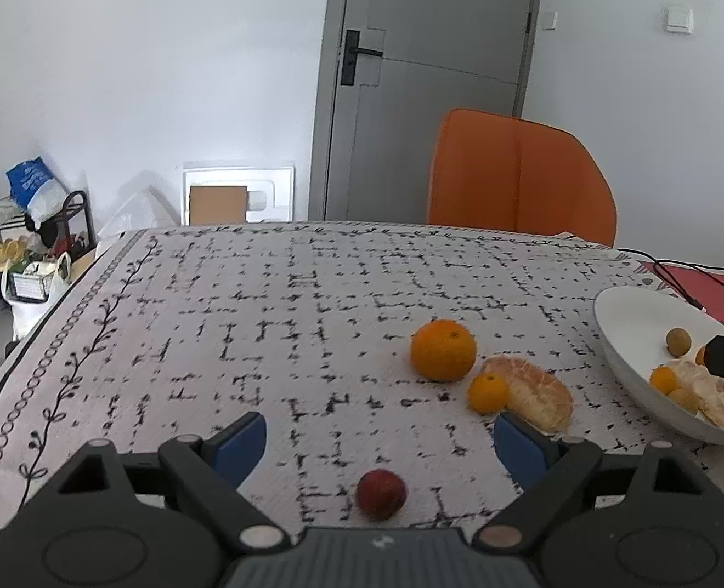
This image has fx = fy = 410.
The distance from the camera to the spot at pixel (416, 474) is 7.6 in.
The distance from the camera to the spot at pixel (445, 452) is 8.1 in.
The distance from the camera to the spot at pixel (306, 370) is 9.7 in.
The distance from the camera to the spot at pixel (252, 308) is 12.1 in.
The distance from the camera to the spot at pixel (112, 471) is 2.8 in.
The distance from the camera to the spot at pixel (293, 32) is 52.4 in.
